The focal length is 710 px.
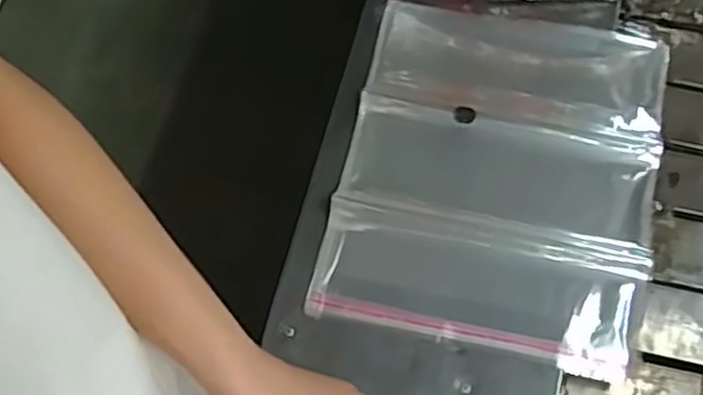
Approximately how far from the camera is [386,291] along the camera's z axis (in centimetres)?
57.9

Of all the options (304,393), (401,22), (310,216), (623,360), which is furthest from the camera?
(401,22)

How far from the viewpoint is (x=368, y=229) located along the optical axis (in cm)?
58.1

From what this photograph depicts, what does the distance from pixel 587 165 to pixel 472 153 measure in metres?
0.10

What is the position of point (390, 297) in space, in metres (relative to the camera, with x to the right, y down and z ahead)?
(0.033, 0.083, 0.577)

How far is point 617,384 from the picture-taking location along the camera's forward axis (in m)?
0.55

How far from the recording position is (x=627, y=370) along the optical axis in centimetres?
53.3

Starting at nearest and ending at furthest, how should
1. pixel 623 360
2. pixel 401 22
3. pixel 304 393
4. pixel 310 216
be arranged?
pixel 304 393 < pixel 623 360 < pixel 310 216 < pixel 401 22

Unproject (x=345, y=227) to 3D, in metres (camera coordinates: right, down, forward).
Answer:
(-0.004, 0.025, 0.582)

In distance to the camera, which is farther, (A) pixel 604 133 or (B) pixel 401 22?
(B) pixel 401 22

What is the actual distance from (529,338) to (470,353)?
48mm

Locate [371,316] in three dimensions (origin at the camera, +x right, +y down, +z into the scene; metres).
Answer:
(0.017, 0.097, 0.568)

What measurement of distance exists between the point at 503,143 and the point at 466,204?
2.61 inches

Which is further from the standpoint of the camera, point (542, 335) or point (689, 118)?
point (689, 118)

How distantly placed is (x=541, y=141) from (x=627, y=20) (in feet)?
0.63

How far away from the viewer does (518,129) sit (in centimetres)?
60.6

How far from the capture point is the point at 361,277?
581mm

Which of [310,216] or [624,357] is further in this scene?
[310,216]

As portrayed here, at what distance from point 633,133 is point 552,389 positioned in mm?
231

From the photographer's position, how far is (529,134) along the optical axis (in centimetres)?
60.4

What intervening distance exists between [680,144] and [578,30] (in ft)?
0.47

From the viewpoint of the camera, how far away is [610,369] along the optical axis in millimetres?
533

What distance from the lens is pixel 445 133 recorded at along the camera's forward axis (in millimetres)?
616
